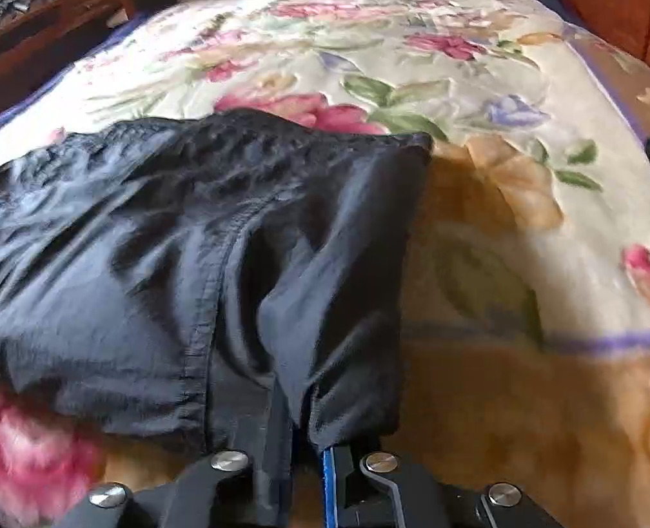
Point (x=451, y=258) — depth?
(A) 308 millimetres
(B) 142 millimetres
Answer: A
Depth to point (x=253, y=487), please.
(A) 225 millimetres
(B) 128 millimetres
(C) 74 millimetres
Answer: C
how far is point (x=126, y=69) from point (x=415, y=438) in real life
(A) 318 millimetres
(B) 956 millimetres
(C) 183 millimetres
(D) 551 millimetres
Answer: B
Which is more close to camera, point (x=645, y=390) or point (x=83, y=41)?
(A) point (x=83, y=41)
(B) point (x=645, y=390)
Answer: B
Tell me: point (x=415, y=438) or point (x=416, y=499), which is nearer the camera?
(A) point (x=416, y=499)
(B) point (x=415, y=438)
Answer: A
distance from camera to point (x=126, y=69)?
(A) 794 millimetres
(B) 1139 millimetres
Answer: A
